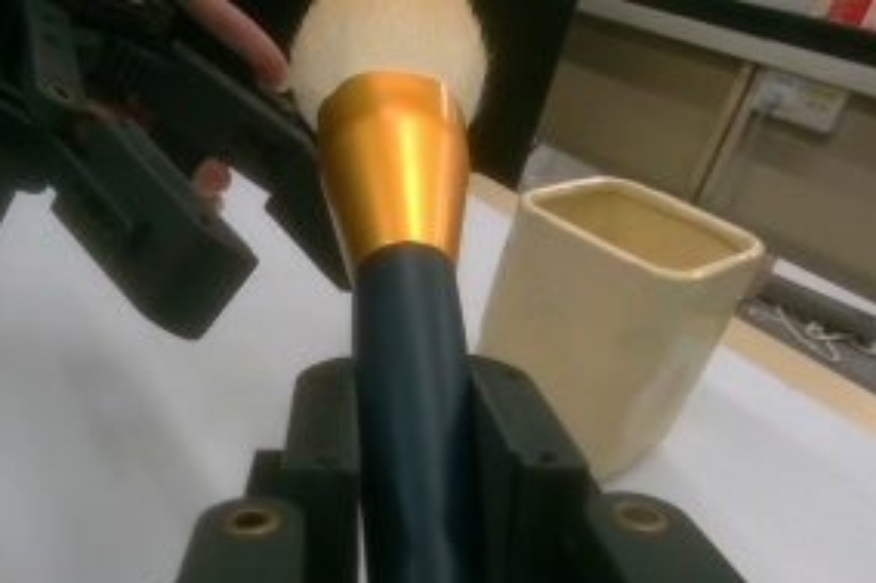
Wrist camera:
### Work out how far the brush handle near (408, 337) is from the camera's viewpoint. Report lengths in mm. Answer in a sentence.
From the viewpoint of this photo, the brush handle near (408, 337) is 90 millimetres away.

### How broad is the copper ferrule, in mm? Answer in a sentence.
The real-world width of the copper ferrule is close to 24 millimetres.

